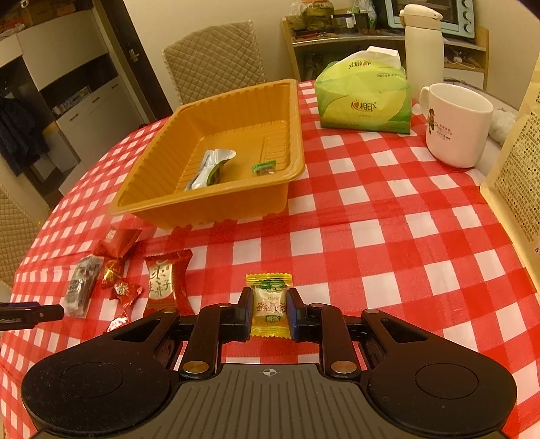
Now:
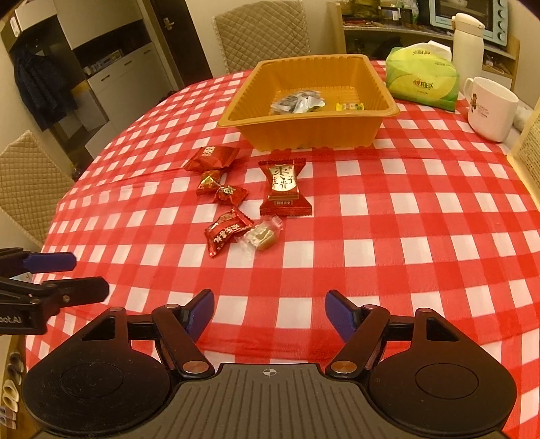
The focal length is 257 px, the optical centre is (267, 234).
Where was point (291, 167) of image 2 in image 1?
[169, 267]
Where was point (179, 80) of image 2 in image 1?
[149, 112]
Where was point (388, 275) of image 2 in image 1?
hidden
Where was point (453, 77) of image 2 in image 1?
[403, 90]
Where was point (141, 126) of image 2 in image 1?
[81, 187]
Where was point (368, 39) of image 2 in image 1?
[326, 51]
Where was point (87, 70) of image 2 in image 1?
[57, 109]
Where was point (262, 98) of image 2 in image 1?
[174, 155]
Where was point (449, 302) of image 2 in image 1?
out of view
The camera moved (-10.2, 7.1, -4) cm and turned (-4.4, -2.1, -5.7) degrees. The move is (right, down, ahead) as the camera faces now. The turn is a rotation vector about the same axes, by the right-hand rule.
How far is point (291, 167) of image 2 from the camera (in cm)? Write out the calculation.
In image 1: (169, 267)
Lens distortion: too large to triangulate
Depth by eye ≈ 25.1 cm
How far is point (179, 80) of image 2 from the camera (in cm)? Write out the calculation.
In image 1: (149, 112)
Lens distortion: too large to triangulate
Depth by eye ≈ 242.0 cm
